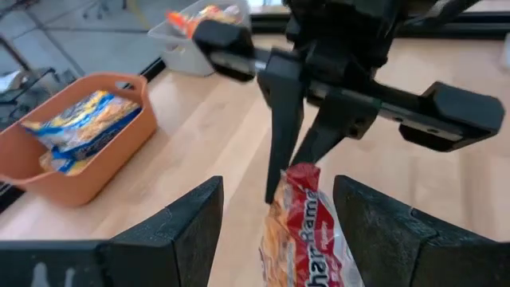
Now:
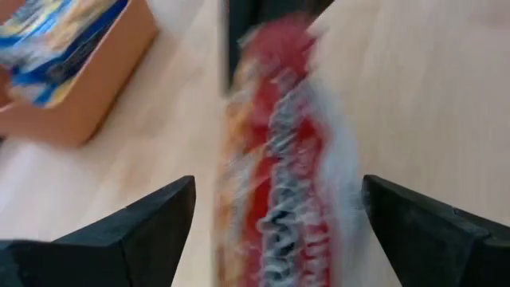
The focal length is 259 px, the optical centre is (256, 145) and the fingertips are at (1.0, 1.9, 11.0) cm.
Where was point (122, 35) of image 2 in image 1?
[131, 132]
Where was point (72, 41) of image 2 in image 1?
[98, 134]
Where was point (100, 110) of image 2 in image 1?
[101, 183]
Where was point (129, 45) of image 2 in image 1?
[135, 138]
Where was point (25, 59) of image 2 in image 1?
[64, 142]
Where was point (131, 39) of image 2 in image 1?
[137, 134]
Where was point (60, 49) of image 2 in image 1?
[89, 138]
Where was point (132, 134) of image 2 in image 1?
[121, 201]
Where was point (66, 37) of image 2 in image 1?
[95, 131]
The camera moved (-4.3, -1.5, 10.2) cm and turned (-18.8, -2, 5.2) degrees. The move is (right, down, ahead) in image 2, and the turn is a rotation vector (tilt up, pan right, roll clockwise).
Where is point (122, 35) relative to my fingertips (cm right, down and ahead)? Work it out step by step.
Same point in image 1: (131, 132)
Lens distortion: small, but the shift is too small to rely on once the turn is undone
Estimated depth ≈ 24.5 cm
Right of the camera ≈ -12.9 cm
Down from the camera ≈ -10.6 cm
Offset = (right, down, depth) - fingertips = (-12.9, -10.6, 24.5) - (1.0, 1.9, 11.0) = (-13.9, -12.5, 13.5) cm
Between the fingers? no
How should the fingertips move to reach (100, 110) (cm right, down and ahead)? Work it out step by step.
Same point in image 1: (101, 183)
Lens distortion: small
With the camera's turn undone = (101, 183) rotated by (18.8, 2, -5.2) degrees = (114, 111)
Shift in x = 114 - 100 = 14 px
Pixels from centre = 114 - 256 = -142 px
Depth = (focal length * move right - pixels from centre * move ahead) / shift = (259 * (-4.3) - (-142) * 10.2) / 14 = (-1113.7 - (-1448.4)) / 14 = 334.7 / 14 = 23.9 cm
Right of the camera ≈ -14.7 cm
Down from the camera ≈ -3.3 cm
Offset = (right, down, depth) - fingertips = (-14.7, -3.3, 23.9) - (1.0, 1.9, 11.0) = (-15.7, -5.2, 12.9) cm
Between the fingers? no
